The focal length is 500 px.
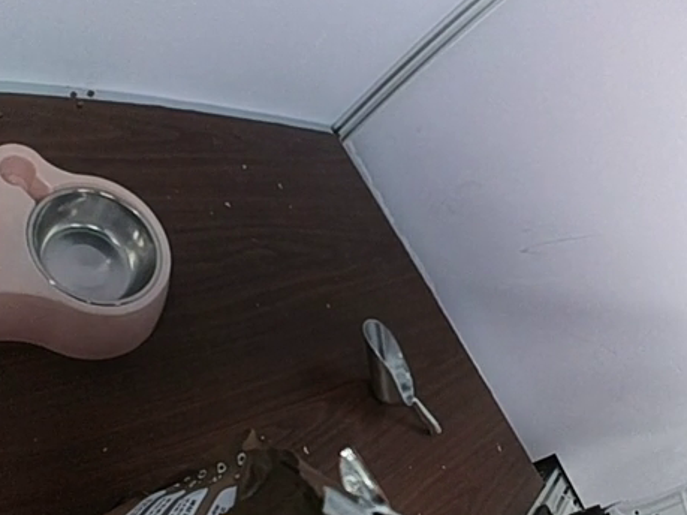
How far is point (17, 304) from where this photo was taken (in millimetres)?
313

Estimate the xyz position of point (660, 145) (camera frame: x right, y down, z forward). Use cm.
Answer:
(46.2, -17.3, 62.8)

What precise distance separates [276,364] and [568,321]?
47.8 cm

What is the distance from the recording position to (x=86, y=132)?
0.501m

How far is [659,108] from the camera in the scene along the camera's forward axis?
0.623 meters

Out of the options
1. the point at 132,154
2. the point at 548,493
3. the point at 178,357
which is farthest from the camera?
the point at 548,493

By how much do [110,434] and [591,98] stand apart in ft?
2.487

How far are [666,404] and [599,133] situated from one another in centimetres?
43.5

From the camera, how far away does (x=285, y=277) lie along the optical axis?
59.0cm

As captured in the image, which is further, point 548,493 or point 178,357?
point 548,493

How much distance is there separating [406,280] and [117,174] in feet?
1.474

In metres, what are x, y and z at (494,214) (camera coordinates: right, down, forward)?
(0.245, -0.071, 0.794)

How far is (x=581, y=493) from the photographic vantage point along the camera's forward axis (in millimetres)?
723

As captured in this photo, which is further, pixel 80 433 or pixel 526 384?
pixel 526 384

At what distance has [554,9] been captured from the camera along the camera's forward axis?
70.2 centimetres

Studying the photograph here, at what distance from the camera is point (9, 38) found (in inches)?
16.84

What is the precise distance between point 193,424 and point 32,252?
193mm

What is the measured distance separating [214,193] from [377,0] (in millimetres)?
377

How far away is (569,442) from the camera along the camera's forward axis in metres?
0.735

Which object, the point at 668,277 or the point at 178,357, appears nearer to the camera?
the point at 178,357

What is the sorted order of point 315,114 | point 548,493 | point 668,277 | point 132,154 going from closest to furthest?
point 132,154 → point 668,277 → point 548,493 → point 315,114

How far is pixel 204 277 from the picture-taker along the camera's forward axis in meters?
0.506

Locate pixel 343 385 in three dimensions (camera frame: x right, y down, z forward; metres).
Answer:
(-0.001, 0.142, 0.550)
